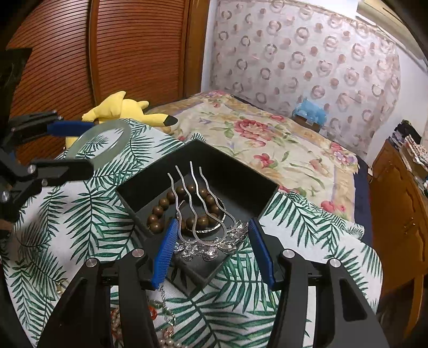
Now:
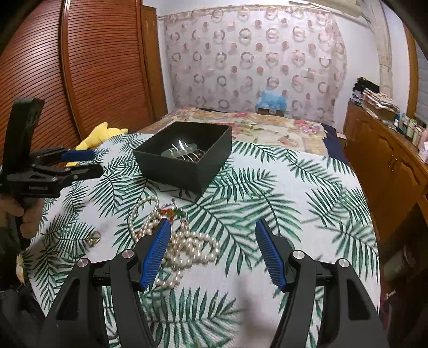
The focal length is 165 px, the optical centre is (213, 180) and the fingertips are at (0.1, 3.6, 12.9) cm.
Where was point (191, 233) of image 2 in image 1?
[173, 342]
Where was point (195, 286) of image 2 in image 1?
out of view
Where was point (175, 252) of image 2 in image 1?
out of view
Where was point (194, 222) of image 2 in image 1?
[182, 327]
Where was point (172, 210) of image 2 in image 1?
[153, 301]
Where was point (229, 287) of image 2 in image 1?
out of view
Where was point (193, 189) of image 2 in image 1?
[192, 277]
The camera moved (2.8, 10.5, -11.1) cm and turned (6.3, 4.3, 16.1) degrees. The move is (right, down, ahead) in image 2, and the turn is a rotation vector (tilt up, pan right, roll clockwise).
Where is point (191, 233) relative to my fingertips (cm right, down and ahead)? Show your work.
In image 1: (173, 342)
Lens distortion: too large to triangulate
Depth ≈ 18.4 cm
Right of the camera ≈ -2.6 cm
Down from the camera ≈ 6.2 cm
From the fingertips = (right, down, depth) − fingertips = (-2.6, 6.2, 18.4) − (0.1, 3.6, 12.9) = (-2.7, 2.6, 5.5) cm
Between the fingers? no
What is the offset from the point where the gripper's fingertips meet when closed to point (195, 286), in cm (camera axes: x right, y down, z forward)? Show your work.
In image 1: out of view, so can't triangulate
Depth ≈ 14.1 cm
Right of the camera ≈ -1.8 cm
Down from the camera ≈ 10.7 cm
From the fingertips = (right, down, depth) − fingertips = (-1.8, 10.7, 14.1) − (0.1, 3.6, 12.9) = (-1.9, 7.1, 1.2) cm
Between the fingers? no
